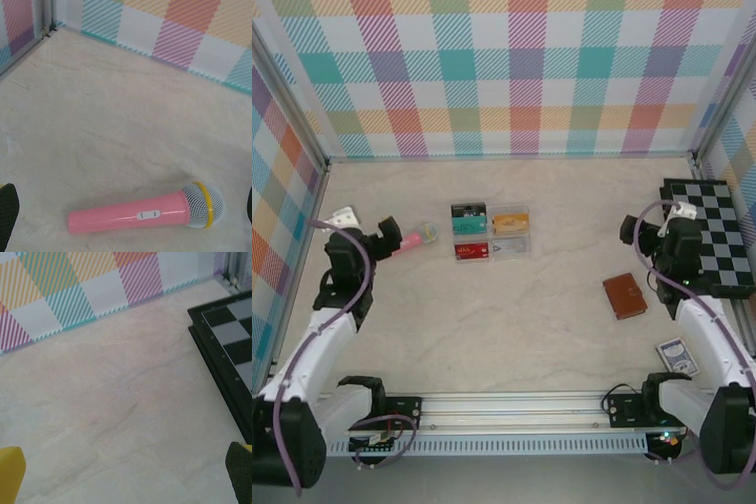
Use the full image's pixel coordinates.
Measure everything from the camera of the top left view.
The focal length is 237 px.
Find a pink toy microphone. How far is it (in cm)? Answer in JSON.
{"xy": [143, 213], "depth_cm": 25.5}
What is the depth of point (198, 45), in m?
0.49
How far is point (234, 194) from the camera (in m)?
0.33
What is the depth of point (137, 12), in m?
0.48
